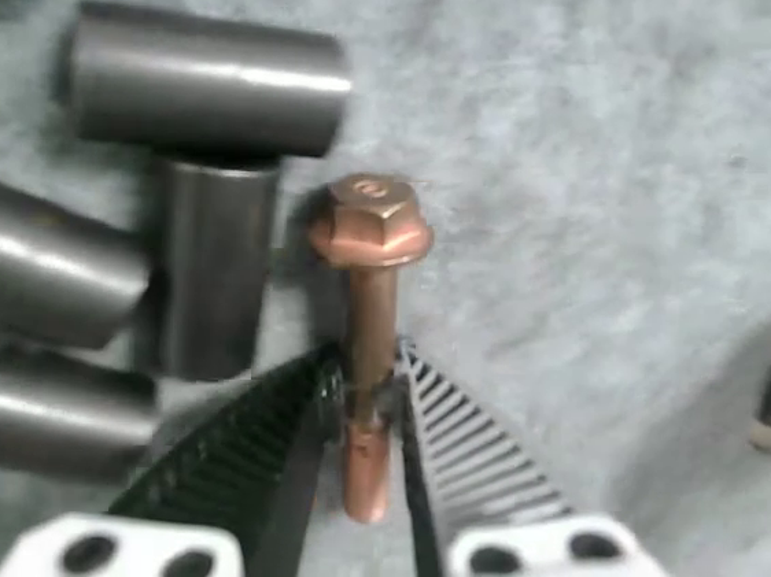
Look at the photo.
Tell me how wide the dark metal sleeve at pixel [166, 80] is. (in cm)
1.8

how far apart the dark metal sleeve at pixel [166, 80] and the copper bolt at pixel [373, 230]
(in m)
0.036

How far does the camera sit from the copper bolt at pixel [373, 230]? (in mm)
95

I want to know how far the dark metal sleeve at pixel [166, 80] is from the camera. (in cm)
8.0

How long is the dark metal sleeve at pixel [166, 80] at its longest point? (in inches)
1.4

